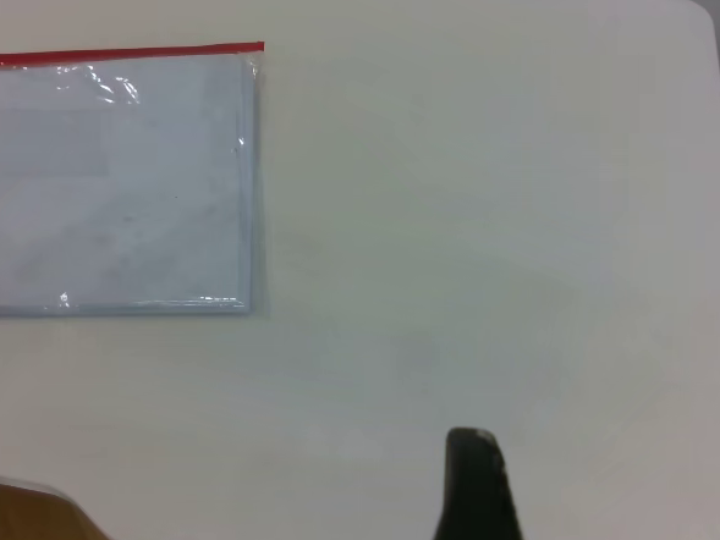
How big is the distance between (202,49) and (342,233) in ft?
0.684

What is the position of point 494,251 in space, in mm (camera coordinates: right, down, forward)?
(100, -14, 555)

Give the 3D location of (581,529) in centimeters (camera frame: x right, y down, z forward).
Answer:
(13.5, 15.9, 45.9)

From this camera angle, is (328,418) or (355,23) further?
(355,23)

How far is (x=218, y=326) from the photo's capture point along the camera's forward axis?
0.500 meters

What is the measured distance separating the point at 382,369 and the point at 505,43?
334 millimetres

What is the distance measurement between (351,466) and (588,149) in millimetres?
328

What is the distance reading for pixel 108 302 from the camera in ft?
1.637

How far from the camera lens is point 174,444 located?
457 mm

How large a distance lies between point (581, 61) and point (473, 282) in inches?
10.00

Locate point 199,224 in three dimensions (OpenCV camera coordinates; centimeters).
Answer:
(-11.6, -3.3, 53.8)

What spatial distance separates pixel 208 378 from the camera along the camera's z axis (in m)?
0.481

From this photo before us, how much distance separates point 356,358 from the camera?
0.499 m

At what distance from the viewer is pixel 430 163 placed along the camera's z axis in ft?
1.930

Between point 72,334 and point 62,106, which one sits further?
point 62,106

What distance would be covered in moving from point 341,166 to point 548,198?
0.534 ft

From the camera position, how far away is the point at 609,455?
486 mm

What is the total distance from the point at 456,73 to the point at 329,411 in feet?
1.052

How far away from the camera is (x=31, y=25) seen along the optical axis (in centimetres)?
61.5

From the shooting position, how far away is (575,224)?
1.886 ft
